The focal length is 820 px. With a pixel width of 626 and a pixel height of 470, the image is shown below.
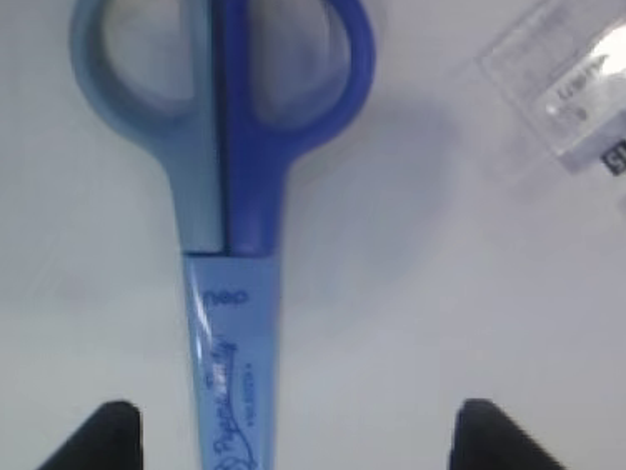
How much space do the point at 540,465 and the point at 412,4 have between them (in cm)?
8.2

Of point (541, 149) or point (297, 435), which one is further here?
point (297, 435)

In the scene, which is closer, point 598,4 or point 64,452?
point 64,452

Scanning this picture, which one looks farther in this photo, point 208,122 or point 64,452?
point 208,122

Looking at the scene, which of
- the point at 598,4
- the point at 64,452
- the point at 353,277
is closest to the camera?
the point at 64,452

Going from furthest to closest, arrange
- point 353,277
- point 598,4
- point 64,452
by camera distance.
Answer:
1. point 353,277
2. point 598,4
3. point 64,452

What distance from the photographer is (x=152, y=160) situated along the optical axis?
0.511ft

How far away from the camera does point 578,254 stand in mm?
163

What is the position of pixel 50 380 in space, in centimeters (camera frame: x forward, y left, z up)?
(17.6, 5.7, -3.2)

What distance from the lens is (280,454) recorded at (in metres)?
0.183

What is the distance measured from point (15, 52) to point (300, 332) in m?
0.077

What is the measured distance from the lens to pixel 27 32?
14.6cm

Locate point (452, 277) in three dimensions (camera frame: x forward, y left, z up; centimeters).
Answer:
(16.5, -2.8, -0.9)

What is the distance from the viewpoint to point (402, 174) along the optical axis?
0.513 ft

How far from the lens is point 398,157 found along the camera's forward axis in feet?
0.508

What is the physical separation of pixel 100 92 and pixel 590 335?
10.8 cm

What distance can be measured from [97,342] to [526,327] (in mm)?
90

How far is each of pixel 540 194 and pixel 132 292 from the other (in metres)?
0.083

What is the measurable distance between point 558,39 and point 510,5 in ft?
0.034

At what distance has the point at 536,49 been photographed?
14.7cm

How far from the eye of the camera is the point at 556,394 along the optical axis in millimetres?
176

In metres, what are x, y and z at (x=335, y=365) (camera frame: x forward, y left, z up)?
(0.174, -0.005, -0.028)

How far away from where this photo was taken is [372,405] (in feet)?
0.583
